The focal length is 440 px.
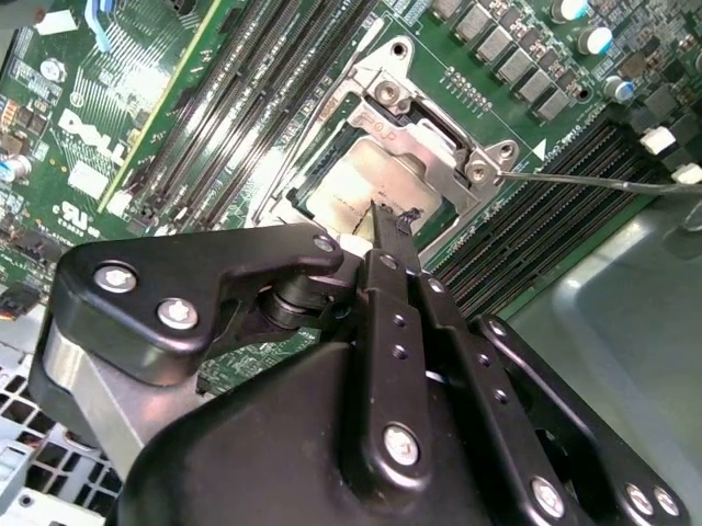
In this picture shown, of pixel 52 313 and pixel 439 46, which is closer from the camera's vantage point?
pixel 52 313

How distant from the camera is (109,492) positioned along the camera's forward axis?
227 mm

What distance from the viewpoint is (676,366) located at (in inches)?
5.54

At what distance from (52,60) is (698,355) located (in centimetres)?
24.1

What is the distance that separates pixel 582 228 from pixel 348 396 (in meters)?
0.148

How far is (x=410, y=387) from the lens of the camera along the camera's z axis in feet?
0.248

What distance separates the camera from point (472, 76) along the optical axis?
0.155 meters

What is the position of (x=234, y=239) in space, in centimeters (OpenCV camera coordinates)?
(-2.6, -0.5, 9.7)

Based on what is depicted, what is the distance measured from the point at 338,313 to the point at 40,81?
14.2 cm

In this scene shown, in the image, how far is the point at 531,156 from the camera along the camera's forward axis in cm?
16.9

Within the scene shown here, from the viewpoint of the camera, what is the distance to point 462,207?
0.165m

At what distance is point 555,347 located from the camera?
18.0cm

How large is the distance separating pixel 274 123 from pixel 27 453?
20.1 cm

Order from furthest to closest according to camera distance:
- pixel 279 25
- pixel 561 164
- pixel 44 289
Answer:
pixel 44 289
pixel 561 164
pixel 279 25

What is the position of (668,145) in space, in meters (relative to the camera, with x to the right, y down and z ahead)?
(0.110, -0.040, 0.147)

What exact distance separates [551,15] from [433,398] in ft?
0.440

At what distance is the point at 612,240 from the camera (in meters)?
0.187

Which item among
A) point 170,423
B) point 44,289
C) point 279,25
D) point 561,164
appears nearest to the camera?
point 170,423

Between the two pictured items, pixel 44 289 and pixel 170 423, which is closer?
pixel 170 423

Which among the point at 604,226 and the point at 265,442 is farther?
the point at 604,226

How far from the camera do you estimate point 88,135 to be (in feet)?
0.546

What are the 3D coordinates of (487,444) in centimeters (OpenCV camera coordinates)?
(2.4, 3.2, 7.4)

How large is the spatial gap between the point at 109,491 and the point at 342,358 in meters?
0.215
